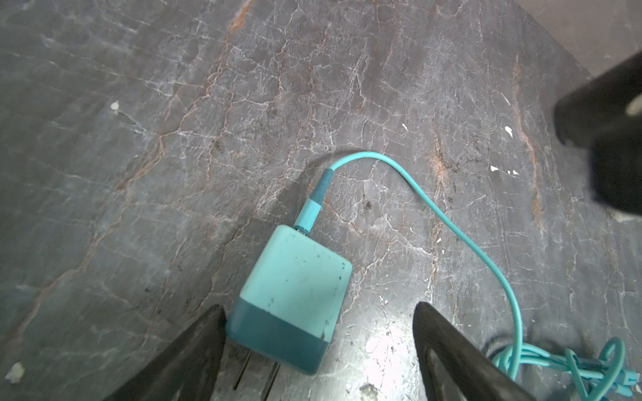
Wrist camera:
* **TCP correction for the plug @ (x=295, y=295):** left 1.0 cm / up 1.1 cm
* **measured depth of the plug @ (x=295, y=295):** 9.2 cm
